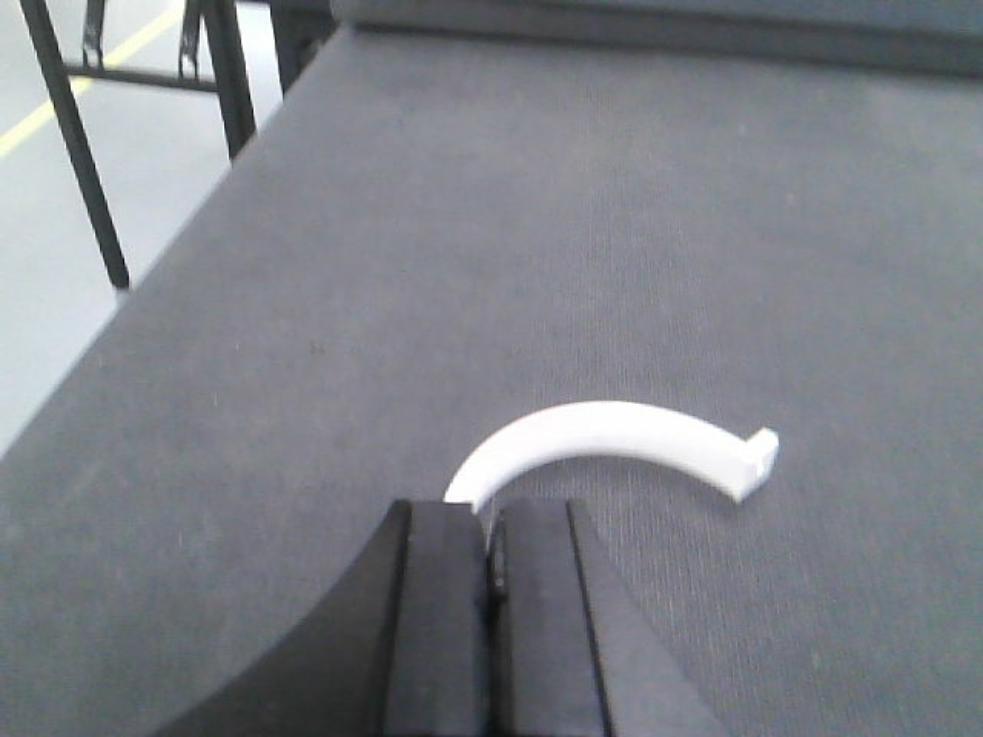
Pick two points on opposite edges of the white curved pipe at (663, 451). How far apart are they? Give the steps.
True span ≈ 14.4 cm
Edges: (467, 458), (777, 447)
Span in the image = √((777 − 467)² + (458 − 447)²) = 310 px
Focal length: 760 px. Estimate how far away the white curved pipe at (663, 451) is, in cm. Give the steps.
Depth = focal length × true span / span in the image = 760 × 14.4 / 310 = 35.3 cm
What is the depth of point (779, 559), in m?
0.333
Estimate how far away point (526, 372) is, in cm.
42.7
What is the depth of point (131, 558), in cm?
33.4
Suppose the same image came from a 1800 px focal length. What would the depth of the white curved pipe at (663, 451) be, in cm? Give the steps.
Depth = focal length × true span / span in the image = 1800 × 14.4 / 310 = 83.6 cm
